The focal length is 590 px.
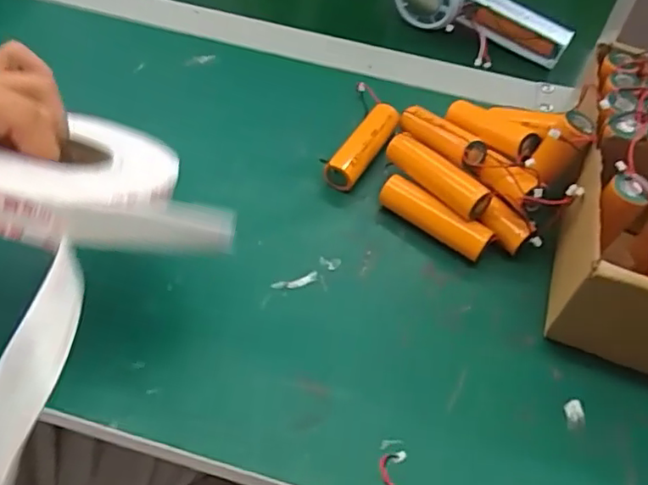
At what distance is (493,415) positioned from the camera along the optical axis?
30.7cm

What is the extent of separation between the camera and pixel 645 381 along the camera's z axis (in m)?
0.318

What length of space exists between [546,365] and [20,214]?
266 mm

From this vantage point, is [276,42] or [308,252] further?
[276,42]

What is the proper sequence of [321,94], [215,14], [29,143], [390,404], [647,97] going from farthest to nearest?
[215,14] > [321,94] > [647,97] > [390,404] > [29,143]

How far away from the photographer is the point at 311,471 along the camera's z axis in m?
0.286

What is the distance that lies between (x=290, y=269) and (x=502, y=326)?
125 mm

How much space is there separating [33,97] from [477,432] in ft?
0.872

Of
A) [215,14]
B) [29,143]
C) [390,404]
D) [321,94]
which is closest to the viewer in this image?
[29,143]

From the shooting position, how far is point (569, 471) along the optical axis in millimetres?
291

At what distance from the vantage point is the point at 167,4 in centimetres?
50.0

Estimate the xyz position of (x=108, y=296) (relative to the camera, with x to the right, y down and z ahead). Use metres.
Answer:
(-0.116, 0.028, 0.331)

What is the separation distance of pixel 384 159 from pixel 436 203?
5.0cm

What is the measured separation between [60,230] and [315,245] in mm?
155

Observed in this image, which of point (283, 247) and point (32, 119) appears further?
point (283, 247)

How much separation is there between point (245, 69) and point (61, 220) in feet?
0.834

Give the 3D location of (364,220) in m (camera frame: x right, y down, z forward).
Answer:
(0.026, -0.015, 0.372)

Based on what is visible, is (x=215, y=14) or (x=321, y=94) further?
(x=215, y=14)

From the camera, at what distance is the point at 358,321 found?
0.335 metres

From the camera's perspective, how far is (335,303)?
0.341m

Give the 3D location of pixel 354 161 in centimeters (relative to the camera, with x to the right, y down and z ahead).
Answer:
(2.0, -5.3, 37.6)

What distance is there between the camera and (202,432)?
29.6 cm

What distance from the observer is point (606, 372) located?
321 mm
